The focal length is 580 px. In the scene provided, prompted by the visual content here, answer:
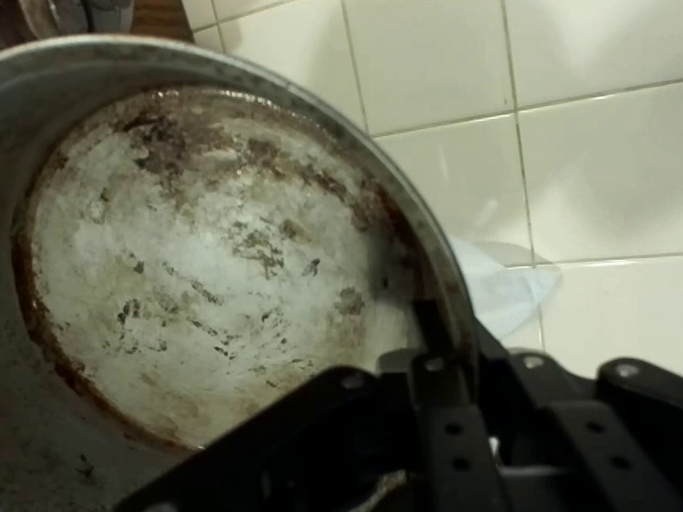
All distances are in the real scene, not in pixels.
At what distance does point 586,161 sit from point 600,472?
35.0cm

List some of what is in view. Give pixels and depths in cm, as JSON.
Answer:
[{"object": "pan", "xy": [208, 257], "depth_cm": 19.7}]

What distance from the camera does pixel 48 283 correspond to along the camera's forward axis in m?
0.199

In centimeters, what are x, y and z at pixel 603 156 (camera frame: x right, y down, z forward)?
(17.5, -6.6, 39.2)

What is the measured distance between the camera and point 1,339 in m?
0.194

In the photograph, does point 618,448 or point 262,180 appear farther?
point 262,180

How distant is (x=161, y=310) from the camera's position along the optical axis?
0.205 metres

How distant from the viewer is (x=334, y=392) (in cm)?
11.5

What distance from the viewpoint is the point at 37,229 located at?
0.192 m

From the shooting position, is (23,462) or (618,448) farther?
(23,462)

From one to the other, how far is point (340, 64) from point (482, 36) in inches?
4.17

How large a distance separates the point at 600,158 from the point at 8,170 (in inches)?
13.87

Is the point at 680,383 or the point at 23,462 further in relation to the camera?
the point at 23,462

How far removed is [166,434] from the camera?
212mm

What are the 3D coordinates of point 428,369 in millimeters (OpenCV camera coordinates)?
(19, 25, 126)

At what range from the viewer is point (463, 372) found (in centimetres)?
13.6

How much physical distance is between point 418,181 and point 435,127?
4.2 centimetres

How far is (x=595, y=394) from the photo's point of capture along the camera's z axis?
0.389 feet
